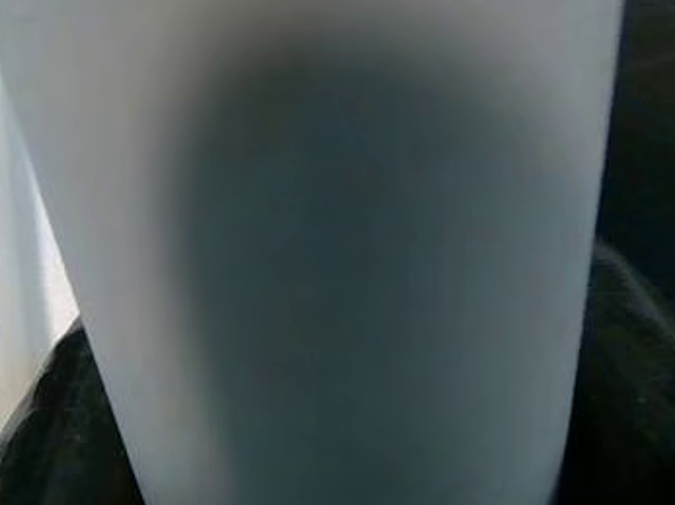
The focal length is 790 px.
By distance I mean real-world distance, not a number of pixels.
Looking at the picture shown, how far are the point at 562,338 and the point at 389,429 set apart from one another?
0.01 metres

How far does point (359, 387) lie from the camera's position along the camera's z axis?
0.173 ft

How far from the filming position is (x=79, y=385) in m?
0.07

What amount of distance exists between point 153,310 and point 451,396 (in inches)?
0.82

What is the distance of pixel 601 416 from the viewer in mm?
64

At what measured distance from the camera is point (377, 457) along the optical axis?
2.15 inches

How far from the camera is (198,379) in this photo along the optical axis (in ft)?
0.17

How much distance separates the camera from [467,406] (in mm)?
55

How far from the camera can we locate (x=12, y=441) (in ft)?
0.20

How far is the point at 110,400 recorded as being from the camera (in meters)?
0.06

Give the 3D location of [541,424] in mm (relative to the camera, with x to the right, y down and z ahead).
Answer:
(15, 12, 60)

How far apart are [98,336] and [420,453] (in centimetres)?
2.4

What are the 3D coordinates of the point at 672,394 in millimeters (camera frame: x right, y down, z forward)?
(25, 10, 63)

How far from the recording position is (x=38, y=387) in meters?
0.07

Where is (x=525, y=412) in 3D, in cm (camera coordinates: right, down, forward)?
(1.3, 1.1, 5.8)
